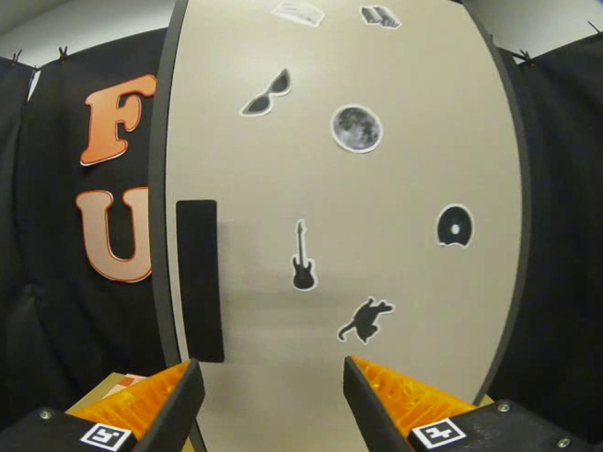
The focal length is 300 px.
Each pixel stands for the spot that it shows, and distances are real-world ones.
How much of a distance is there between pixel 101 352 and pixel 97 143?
779 millimetres

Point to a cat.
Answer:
(366,320)

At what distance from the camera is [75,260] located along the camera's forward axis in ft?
2.420

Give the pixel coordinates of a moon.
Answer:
(357,129)

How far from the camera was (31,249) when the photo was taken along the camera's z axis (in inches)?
26.40

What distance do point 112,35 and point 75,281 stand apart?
1.012m

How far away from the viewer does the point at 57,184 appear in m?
0.720

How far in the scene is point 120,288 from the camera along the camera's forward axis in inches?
29.91

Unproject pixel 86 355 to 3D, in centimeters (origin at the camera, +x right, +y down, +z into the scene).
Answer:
(-70.8, 49.5, 72.6)

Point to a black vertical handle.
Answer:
(200, 281)

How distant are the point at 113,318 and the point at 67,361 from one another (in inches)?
10.94

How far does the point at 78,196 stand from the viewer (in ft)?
2.416

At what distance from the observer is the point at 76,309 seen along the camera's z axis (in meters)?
0.747

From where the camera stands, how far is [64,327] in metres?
0.700

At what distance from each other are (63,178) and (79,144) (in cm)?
13.1

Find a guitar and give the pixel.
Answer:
(300, 263)

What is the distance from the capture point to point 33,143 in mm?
690

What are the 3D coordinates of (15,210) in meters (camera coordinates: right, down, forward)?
(-0.925, -0.075, 0.651)
